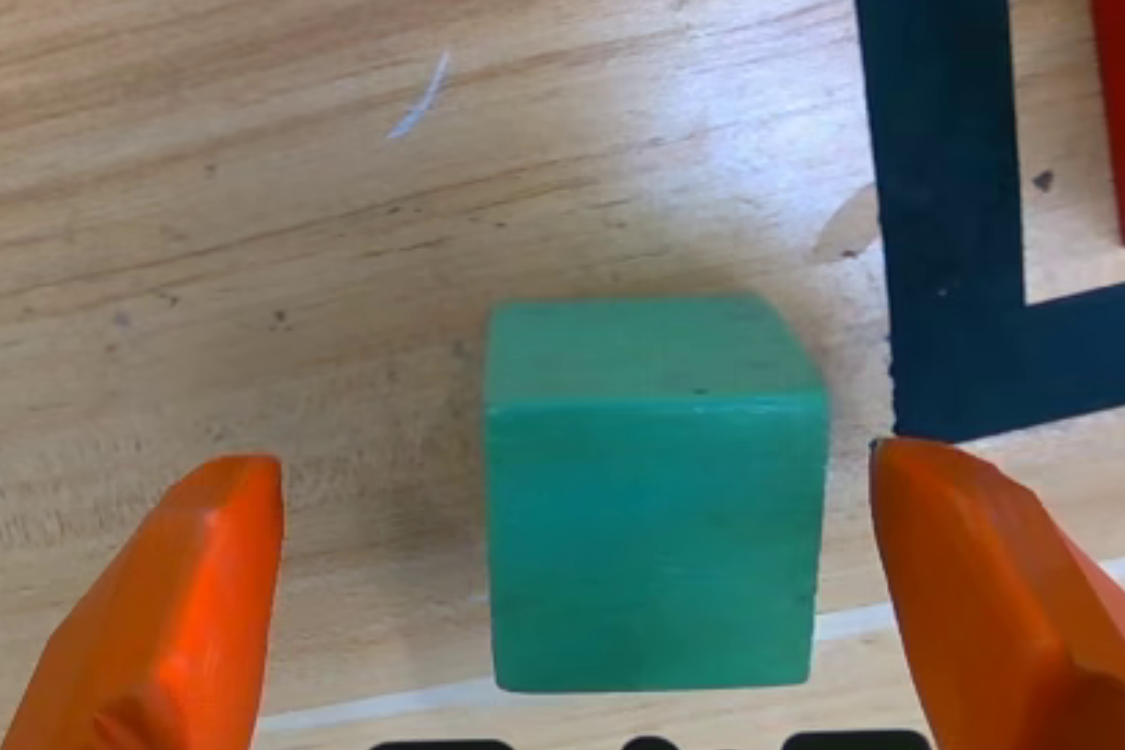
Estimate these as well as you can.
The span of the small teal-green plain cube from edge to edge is four centimetres.
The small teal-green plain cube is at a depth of thirteen centimetres.
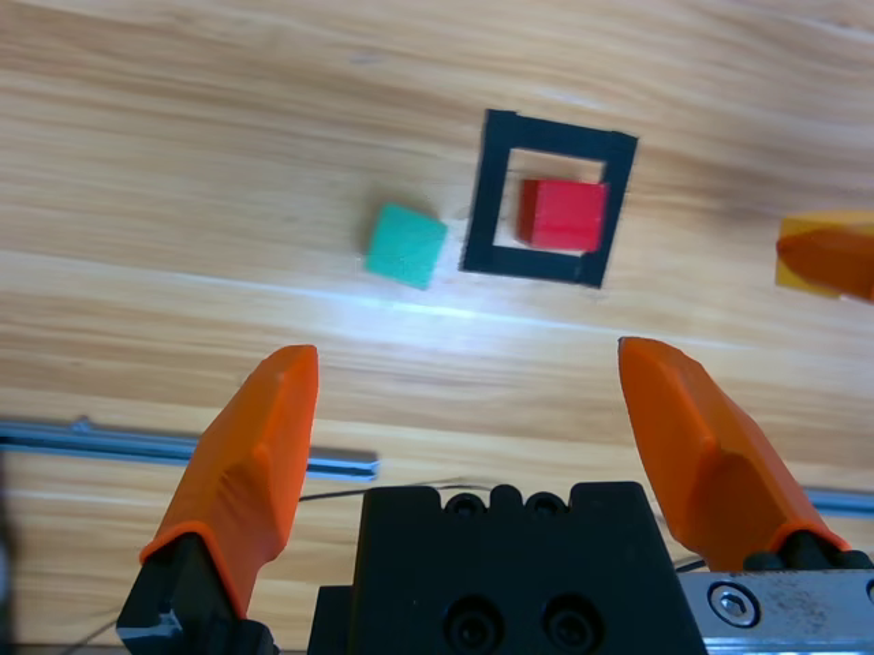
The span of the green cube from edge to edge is four centimetres.
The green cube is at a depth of thirty-one centimetres.
